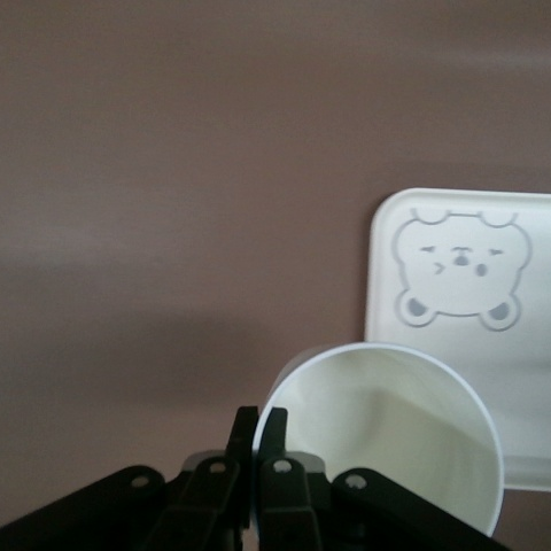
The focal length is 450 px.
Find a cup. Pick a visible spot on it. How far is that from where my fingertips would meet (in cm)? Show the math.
Where the fingertips would meet: at (260, 448), depth ≈ 16.4 cm
Cup: at (385, 408), depth ≈ 20.4 cm
Ahead = object depth − fingertip depth = 20.4 − 16.4 = 4.0 cm
Right of the fingertips ≈ 5.5 cm
Down from the fingertips ≈ -0.4 cm
Distance = √(ahead² + right² + down²) = √(4.0² + 5.5² + (-0.4)²) = 6.8 cm
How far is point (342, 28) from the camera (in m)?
0.335
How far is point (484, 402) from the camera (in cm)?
33.8
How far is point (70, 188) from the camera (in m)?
0.348
